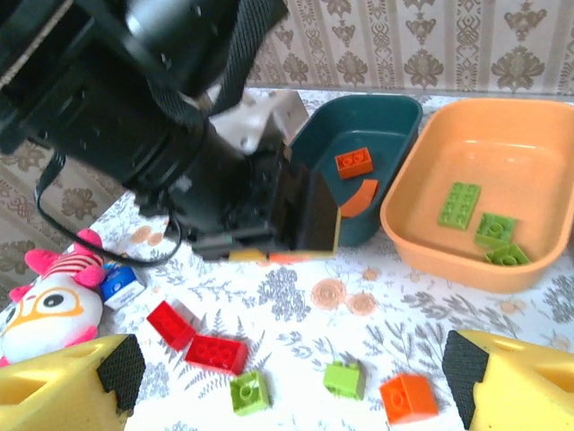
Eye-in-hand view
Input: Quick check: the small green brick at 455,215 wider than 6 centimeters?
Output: Nope
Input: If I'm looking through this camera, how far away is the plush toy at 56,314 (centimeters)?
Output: Roughly 42.7 centimeters
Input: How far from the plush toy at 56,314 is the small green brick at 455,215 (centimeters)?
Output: Roughly 49.4 centimeters
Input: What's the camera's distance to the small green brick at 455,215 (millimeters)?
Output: Roughly 402 millimeters
